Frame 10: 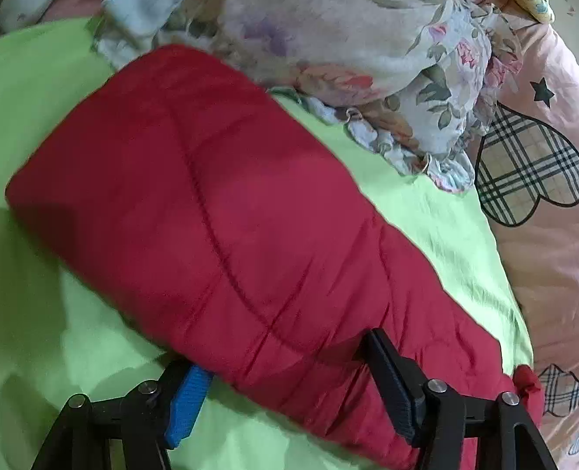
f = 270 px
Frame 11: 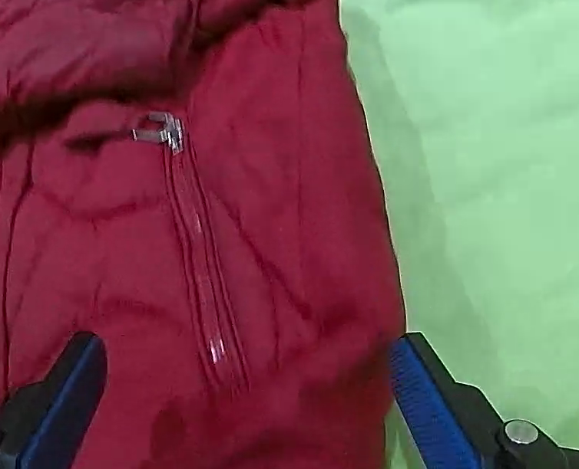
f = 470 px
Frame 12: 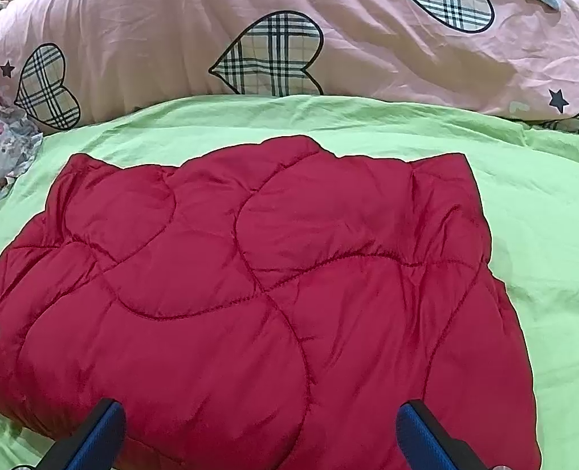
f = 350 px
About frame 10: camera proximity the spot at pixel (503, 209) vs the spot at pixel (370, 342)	The spot at pixel (370, 342)
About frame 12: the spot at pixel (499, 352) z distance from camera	16 cm
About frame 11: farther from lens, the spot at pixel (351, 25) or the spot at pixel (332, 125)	The spot at pixel (351, 25)
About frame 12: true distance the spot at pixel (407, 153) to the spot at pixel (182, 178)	32 cm
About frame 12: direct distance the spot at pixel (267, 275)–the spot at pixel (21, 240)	26 cm
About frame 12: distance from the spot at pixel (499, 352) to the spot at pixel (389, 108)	47 cm
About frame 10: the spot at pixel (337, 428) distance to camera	10 cm
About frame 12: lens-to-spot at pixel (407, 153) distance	48 cm
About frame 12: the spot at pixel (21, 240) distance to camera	28 cm
